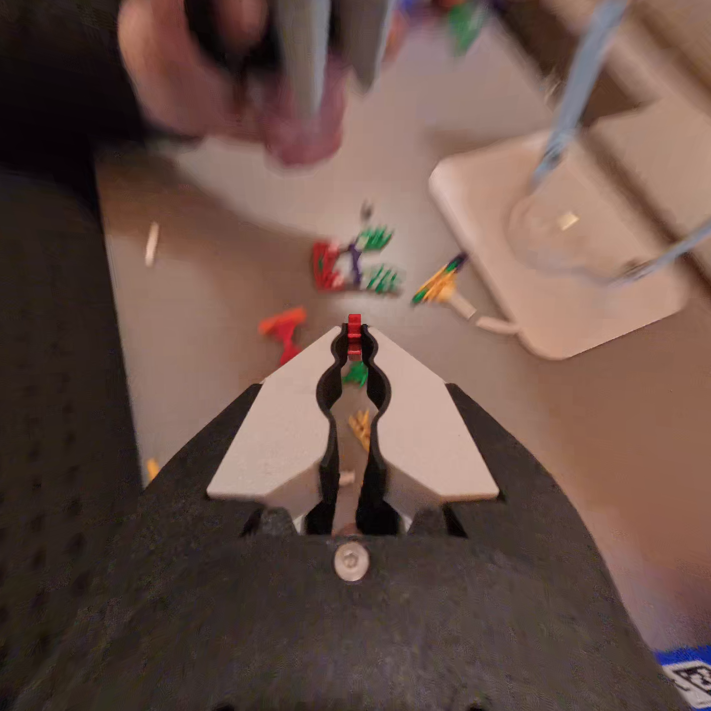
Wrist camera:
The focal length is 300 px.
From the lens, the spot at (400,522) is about 21 cm away.
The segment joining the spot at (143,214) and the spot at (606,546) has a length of 46 cm.
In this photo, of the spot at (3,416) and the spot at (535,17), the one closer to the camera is the spot at (3,416).
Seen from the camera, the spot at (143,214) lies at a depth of 27 cm.
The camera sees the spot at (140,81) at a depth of 19 cm.
